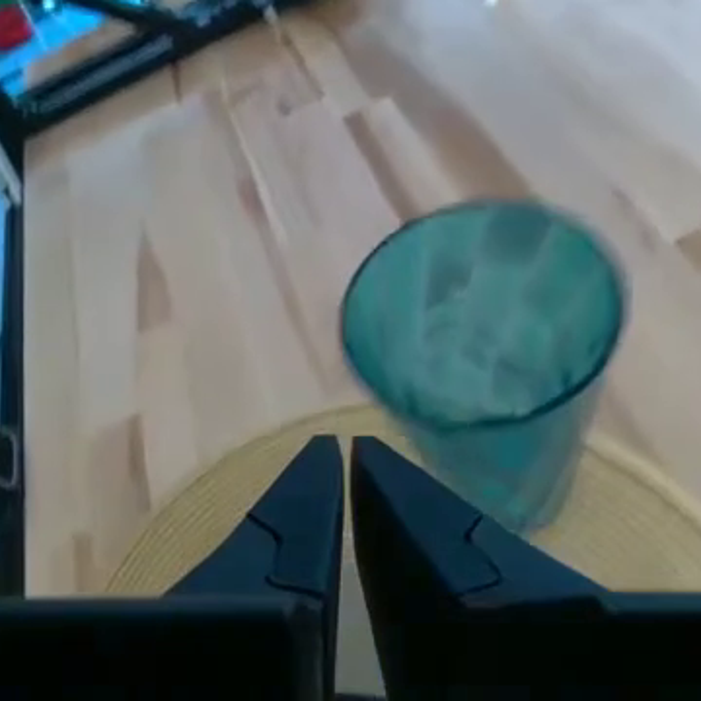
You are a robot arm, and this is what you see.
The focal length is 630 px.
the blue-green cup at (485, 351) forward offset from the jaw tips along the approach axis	16.1cm.
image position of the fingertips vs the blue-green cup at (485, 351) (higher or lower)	Lower.
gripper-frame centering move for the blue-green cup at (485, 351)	Right 7.2cm, down 4.0cm.
